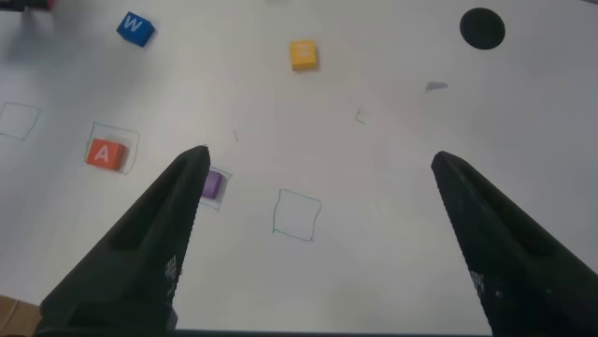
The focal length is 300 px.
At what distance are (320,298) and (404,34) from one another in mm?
336

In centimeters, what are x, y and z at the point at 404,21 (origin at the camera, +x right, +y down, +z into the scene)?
(13.7, -19.1, 38.5)

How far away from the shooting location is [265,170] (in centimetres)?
35.1

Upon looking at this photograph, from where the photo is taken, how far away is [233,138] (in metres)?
0.36

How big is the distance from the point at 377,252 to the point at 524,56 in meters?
0.31

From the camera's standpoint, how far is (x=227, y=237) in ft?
1.11

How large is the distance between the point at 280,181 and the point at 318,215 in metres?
0.06

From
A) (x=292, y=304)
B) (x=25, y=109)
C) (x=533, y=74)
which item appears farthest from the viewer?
(x=533, y=74)

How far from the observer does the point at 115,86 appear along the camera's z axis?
14.20 inches

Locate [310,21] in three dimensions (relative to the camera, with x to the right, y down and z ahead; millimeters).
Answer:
(18, -190, 381)

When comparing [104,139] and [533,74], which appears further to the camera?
[533,74]

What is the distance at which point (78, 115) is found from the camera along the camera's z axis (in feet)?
1.16

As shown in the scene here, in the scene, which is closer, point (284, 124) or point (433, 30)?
point (284, 124)

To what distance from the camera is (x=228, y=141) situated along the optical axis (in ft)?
1.16

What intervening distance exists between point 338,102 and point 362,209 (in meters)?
0.13

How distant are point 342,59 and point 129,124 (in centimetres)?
26.7

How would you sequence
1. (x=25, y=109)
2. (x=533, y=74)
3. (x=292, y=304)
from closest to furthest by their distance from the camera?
(x=292, y=304)
(x=25, y=109)
(x=533, y=74)

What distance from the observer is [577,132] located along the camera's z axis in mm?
371

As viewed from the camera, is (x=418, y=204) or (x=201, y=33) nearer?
(x=418, y=204)

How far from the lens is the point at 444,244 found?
0.34 meters

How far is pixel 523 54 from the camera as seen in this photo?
384 millimetres

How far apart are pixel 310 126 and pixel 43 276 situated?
33.7 cm

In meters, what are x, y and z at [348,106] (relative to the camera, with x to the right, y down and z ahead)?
(0.062, -0.079, 0.366)
